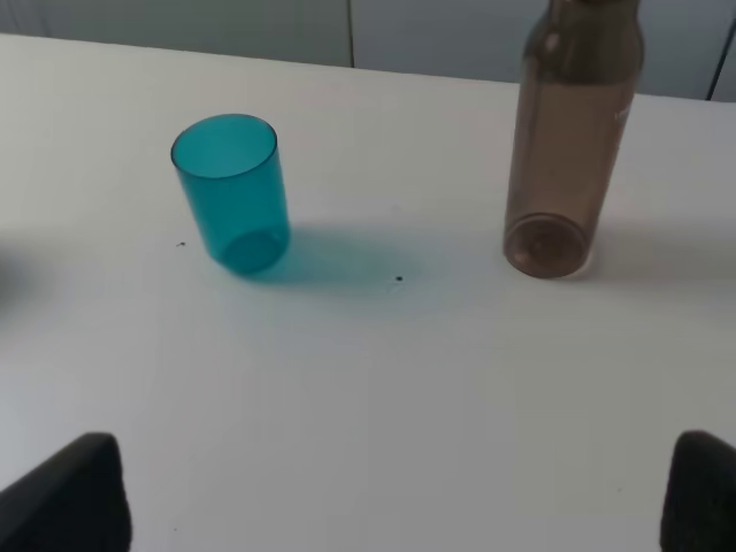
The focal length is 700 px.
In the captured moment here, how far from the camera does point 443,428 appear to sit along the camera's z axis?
1.343 ft

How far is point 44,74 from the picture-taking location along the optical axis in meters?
0.667

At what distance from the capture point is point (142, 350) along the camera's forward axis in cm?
45.9

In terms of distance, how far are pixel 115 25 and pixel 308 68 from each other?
353 mm

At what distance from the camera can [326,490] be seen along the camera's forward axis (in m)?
0.387

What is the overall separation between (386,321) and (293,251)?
95 millimetres

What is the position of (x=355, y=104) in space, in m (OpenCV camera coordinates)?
(-0.013, -0.155, 0.626)

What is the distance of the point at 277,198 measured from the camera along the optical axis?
477 millimetres

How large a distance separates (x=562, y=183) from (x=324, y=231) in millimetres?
182

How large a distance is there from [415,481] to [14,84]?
0.535 m

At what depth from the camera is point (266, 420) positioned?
16.51 inches

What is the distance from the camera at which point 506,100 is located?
24.42 inches

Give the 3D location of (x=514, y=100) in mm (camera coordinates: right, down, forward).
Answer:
(127, -156, 619)

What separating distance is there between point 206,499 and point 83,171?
0.316 m

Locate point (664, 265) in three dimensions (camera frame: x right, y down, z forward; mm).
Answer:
(203, -9, 488)

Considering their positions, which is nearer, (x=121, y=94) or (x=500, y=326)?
(x=500, y=326)

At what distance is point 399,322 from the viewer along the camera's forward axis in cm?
46.3

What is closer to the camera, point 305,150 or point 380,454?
point 380,454

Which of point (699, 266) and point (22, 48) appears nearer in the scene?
point (699, 266)

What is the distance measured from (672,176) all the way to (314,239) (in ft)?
0.925

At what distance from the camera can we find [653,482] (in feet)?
1.256
